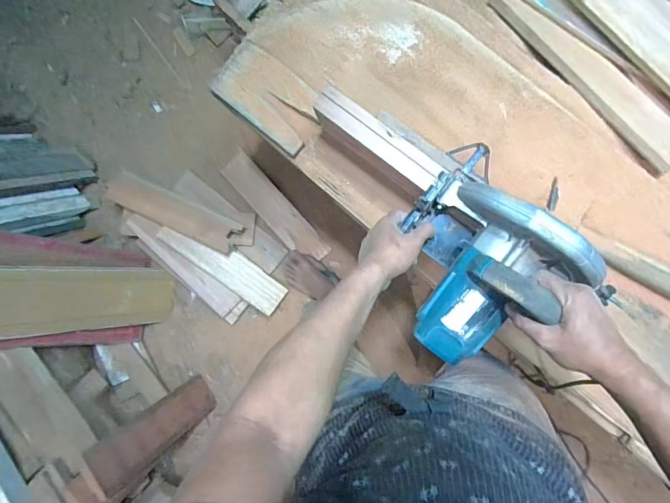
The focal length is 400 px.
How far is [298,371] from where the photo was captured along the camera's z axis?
388 mm

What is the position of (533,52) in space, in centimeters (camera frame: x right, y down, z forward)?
(36.4, -36.5, 73.0)

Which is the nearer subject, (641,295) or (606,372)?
(606,372)

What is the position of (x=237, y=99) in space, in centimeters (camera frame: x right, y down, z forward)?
(-17.3, -27.0, 70.4)

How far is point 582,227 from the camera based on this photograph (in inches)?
26.16

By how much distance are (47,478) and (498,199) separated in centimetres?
128.9

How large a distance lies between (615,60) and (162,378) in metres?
1.534

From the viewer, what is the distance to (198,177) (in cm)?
133.8

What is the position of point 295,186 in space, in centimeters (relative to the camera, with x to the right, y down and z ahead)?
(-13.3, -21.7, 131.8)

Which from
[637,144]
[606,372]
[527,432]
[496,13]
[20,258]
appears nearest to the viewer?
[606,372]

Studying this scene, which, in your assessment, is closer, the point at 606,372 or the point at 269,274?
the point at 606,372

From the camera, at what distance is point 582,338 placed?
0.407 m

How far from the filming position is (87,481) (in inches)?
40.00

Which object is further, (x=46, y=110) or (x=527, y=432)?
(x=46, y=110)

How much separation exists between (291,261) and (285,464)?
100.7 cm

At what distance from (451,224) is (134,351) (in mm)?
1229

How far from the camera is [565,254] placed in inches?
17.60

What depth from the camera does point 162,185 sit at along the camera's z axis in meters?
1.368

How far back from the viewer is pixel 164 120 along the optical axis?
1.361 metres

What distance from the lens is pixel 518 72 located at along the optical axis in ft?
2.314

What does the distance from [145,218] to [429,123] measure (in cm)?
102.4

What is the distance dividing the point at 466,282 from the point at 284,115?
436 millimetres

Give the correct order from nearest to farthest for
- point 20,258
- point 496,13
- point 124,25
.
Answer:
point 496,13, point 20,258, point 124,25
